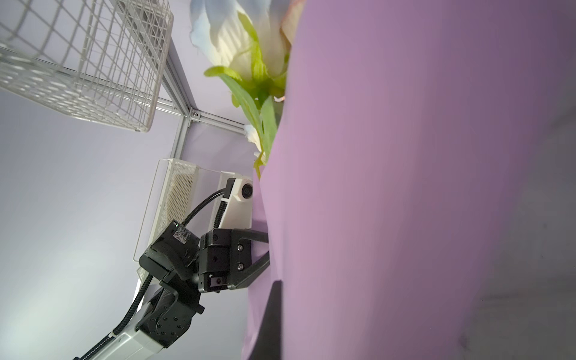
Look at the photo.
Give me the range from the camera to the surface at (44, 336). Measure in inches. 23.6 in
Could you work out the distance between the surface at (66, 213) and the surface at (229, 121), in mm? 563 mm
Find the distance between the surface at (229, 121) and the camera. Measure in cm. 73.1 cm
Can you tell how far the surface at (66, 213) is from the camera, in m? 0.618 m
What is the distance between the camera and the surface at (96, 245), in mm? 635 mm
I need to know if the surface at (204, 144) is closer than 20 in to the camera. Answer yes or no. No
